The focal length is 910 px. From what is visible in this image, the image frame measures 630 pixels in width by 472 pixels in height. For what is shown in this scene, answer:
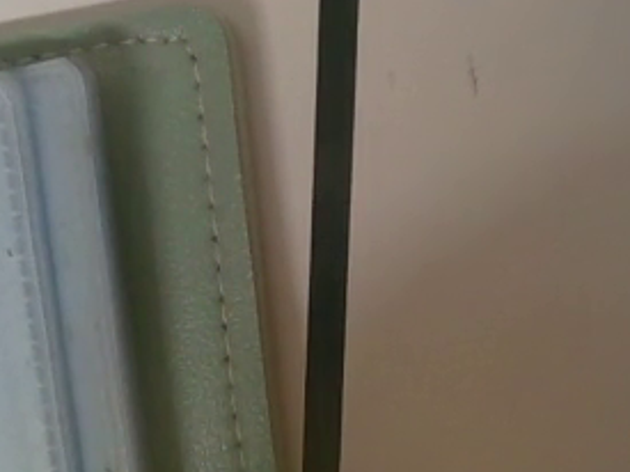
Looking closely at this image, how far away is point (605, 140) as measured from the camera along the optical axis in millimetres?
83

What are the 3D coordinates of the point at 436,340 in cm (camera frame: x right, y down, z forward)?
(1.2, 1.0, 8.9)

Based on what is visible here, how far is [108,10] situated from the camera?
0.093m

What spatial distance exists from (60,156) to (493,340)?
0.152ft

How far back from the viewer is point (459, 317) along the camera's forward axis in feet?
0.289

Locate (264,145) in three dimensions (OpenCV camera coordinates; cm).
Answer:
(-0.5, -0.9, 9.1)

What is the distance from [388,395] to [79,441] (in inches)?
1.26

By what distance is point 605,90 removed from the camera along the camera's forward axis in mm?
83

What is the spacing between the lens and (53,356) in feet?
0.300

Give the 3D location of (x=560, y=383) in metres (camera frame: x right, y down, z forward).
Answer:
(0.023, 0.014, 0.086)

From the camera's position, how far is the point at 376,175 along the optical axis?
89mm

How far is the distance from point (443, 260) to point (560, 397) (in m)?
0.017

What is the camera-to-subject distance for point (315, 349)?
0.092 metres

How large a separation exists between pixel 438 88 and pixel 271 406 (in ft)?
0.119

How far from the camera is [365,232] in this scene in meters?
0.089

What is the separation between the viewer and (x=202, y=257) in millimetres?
92
